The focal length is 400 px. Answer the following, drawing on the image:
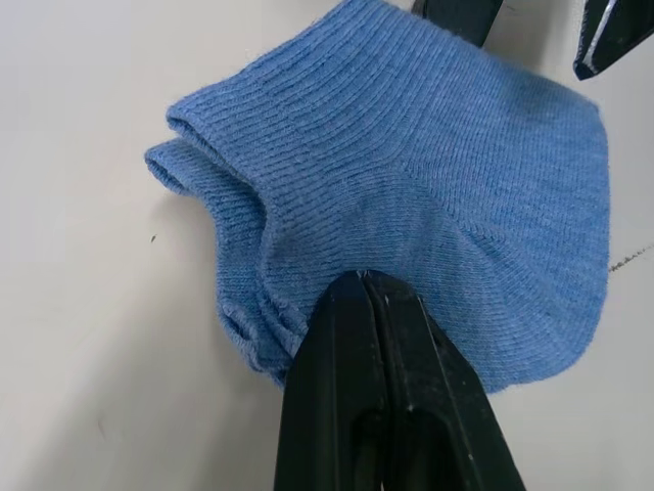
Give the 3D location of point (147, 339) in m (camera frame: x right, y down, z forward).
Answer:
(-0.043, 0.022, 0.095)

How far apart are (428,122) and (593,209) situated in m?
0.059

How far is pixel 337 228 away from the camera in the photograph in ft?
0.292

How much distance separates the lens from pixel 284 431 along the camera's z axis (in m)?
0.057

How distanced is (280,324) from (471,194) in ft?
0.202

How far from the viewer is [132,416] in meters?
0.089

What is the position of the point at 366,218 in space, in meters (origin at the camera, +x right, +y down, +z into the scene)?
(0.009, -0.006, 0.095)

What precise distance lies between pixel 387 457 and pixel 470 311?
5.1 cm

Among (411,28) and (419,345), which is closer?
(419,345)

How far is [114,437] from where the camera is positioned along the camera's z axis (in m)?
0.087

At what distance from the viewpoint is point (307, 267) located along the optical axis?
0.085 m

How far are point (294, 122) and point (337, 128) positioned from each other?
0.44 inches

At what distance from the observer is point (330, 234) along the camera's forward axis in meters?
0.088

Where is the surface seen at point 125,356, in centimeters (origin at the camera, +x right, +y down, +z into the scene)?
(-4.7, 2.6, 9.3)

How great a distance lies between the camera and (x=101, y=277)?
9.7 cm

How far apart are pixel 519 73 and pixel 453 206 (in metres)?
0.060

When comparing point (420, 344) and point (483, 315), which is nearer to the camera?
point (420, 344)

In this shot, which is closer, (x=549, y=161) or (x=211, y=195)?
(x=211, y=195)

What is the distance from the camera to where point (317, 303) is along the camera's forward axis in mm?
84

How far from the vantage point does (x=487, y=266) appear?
10.2 centimetres

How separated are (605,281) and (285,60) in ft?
0.334
